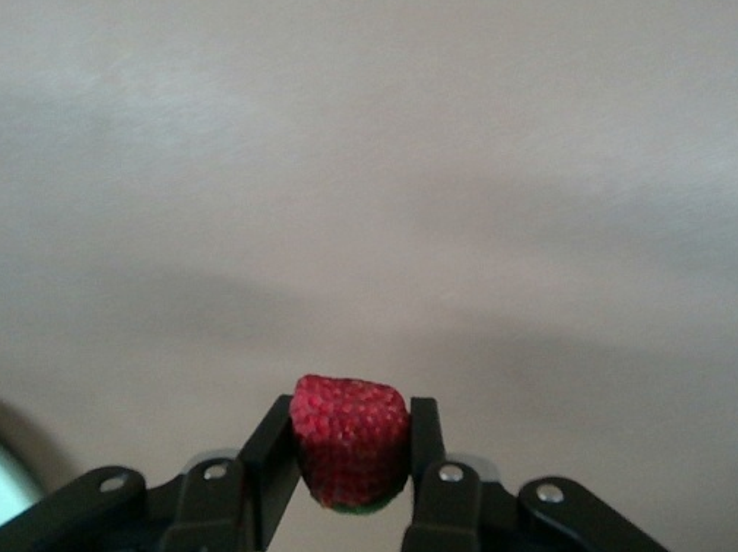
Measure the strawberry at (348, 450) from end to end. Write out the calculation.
Physical size: about 3.0 cm
Opposite edges: (346, 510), (351, 378)
Apparent size = sqrt((351 - 346)^2 + (510 - 378)^2) = 132 px
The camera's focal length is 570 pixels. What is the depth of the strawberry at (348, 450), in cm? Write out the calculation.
Distance = focal length * physical size / apparent size = 570 * 3.0 / 132 = 13.0 cm
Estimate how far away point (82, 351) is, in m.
0.272
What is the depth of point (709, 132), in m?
0.247
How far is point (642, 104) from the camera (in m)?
0.246
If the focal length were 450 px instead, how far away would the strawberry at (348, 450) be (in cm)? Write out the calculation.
Distance = focal length * physical size / apparent size = 450 * 3.0 / 132 = 10.2 cm
